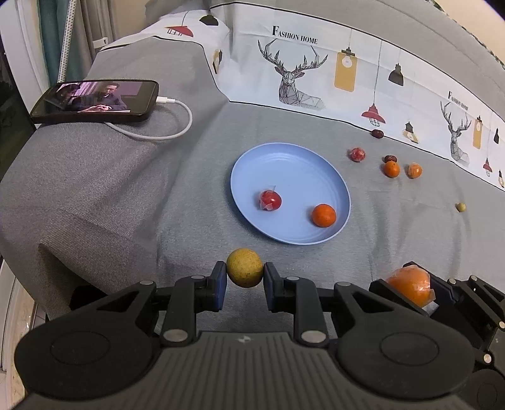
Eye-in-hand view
In terms of distance from the camera, is the red fruit @ (x=270, y=199) closer or farther than the yellow fruit @ (x=245, y=267)?
farther
The small orange @ (x=323, y=215) is fixed in place; which horizontal direction should the phone be shifted to reach it?
right
On the screen, to get to the phone, which vertical direction does the small orange @ (x=323, y=215) need to take?
up
Which is it in the photo: is the red fruit @ (x=270, y=199) up or down from the yellow fruit @ (x=245, y=267)?
up
right or left: where does the plate @ (x=294, y=164) have to go to get to the phone?
left
Can you tell me if the small orange @ (x=323, y=215) is right or left of the yellow fruit @ (x=245, y=267) in this shot?
right
I'm curious, is the red fruit @ (x=270, y=199) narrower than 0.015 m? Reply YES or NO.
NO
To reach the phone, which way would the red fruit @ (x=270, y=199) need to slide across the image, right or left?
left
